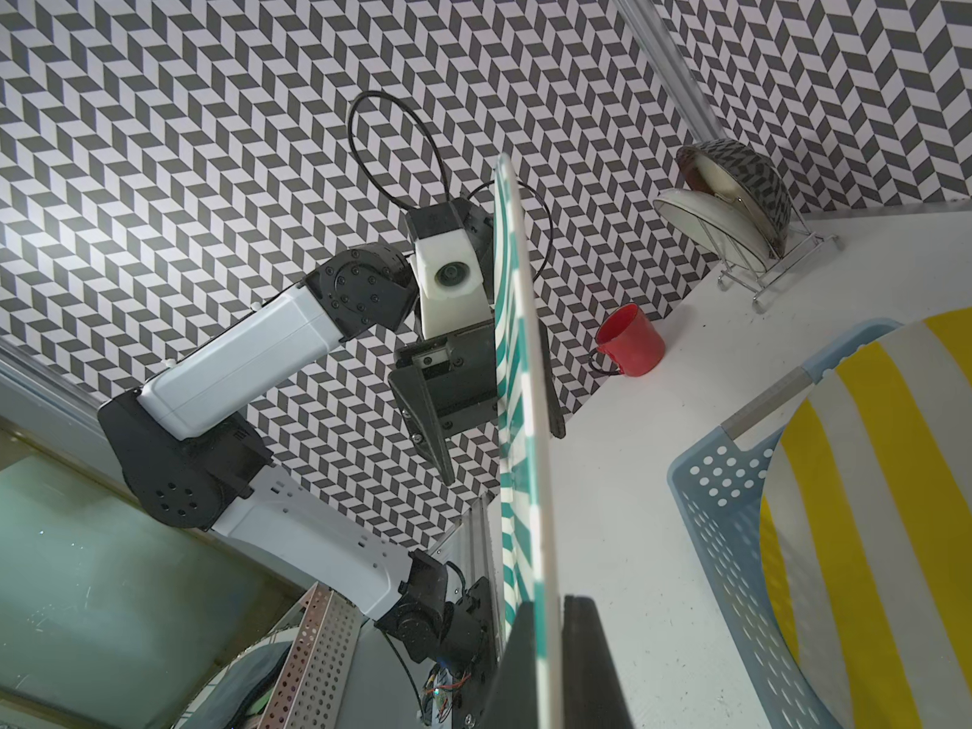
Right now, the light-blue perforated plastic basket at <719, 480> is 33.9 cm from the gripper tips.
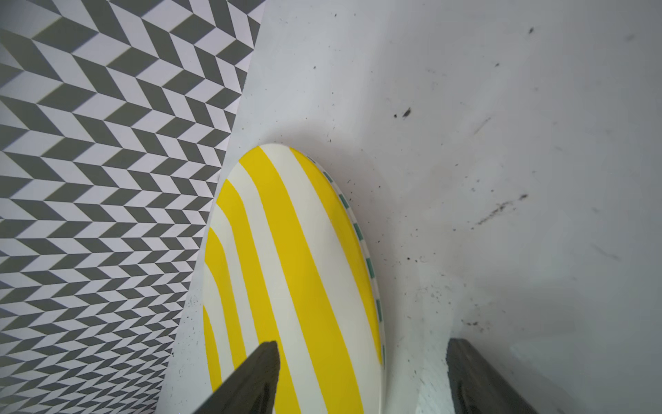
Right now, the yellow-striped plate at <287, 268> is 7.3 cm from the gripper tips.
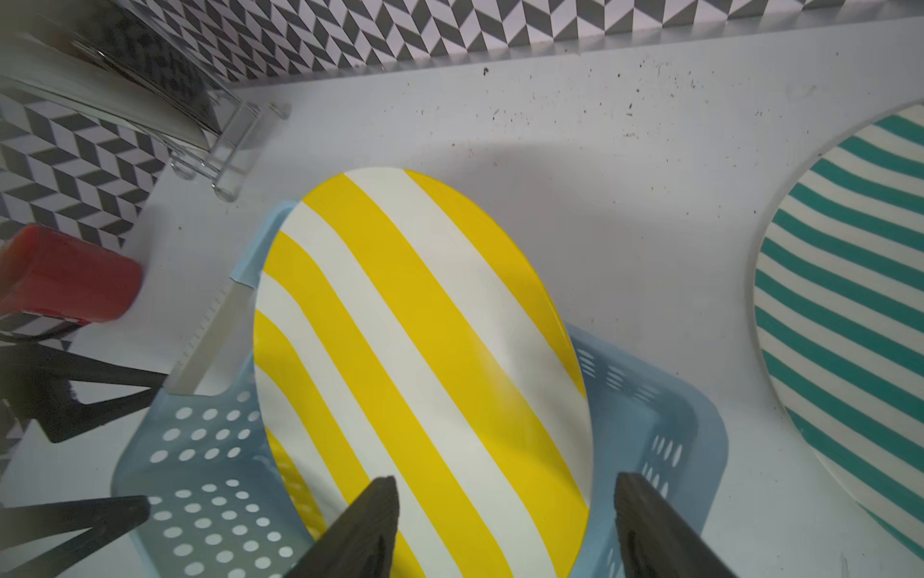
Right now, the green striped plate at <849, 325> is 22.6 cm from the gripper tips.
